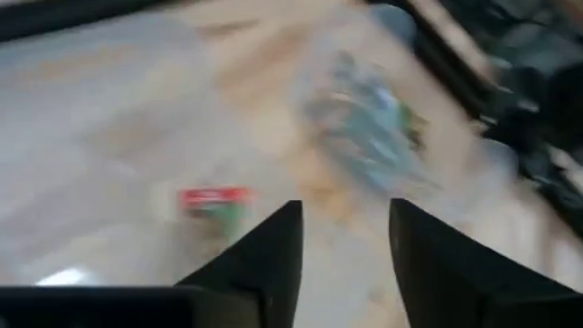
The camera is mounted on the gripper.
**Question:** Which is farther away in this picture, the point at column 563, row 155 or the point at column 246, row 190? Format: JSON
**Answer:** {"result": "point at column 563, row 155"}

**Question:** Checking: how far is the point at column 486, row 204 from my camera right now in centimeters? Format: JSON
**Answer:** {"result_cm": 43.0}

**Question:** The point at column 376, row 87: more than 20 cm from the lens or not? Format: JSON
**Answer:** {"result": true}

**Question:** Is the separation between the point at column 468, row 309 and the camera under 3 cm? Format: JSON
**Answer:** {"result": false}

